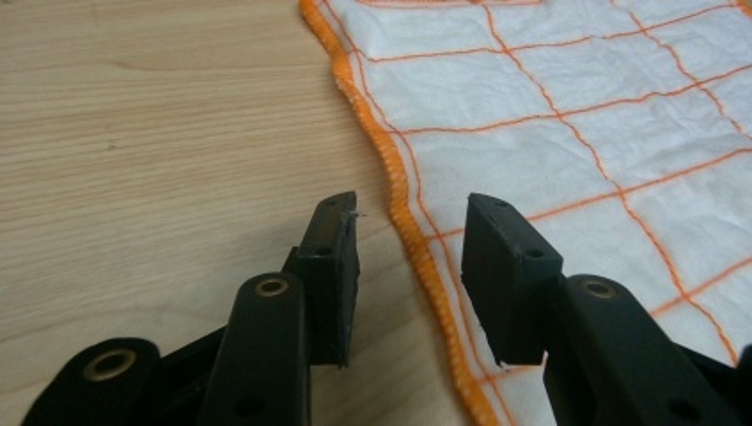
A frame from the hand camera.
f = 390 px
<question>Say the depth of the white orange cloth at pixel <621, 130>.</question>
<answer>176 mm</answer>
